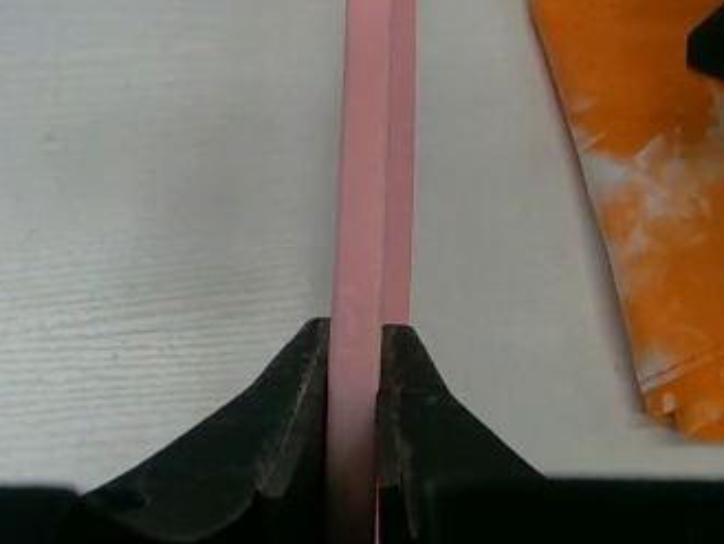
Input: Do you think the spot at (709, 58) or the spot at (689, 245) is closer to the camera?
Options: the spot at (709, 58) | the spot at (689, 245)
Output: the spot at (709, 58)
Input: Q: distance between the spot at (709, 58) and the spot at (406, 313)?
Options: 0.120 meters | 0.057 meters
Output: 0.120 meters
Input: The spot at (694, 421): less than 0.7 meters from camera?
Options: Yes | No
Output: Yes
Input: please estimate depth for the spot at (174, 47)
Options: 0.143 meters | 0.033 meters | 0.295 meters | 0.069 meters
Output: 0.295 meters
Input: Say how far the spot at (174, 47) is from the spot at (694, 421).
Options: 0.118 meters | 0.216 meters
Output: 0.216 meters
